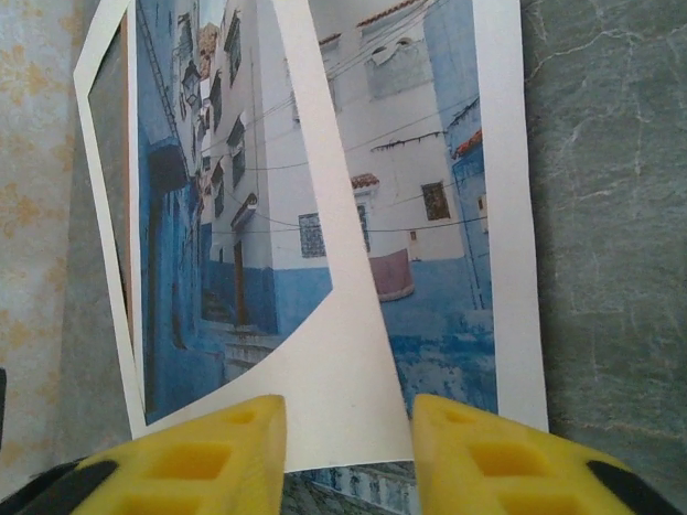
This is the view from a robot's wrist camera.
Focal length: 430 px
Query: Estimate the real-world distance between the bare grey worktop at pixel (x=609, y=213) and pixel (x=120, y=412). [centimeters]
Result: About 37 cm.
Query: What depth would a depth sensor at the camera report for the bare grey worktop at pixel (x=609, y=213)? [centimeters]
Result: About 12 cm.
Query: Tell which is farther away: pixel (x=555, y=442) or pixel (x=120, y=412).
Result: Pixel (x=120, y=412).
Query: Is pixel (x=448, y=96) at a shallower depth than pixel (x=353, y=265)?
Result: Yes.
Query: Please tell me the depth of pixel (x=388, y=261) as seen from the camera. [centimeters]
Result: About 17 cm.
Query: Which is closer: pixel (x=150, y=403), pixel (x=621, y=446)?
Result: Pixel (x=621, y=446).
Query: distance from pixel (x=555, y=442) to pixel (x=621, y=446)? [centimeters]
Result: About 7 cm.
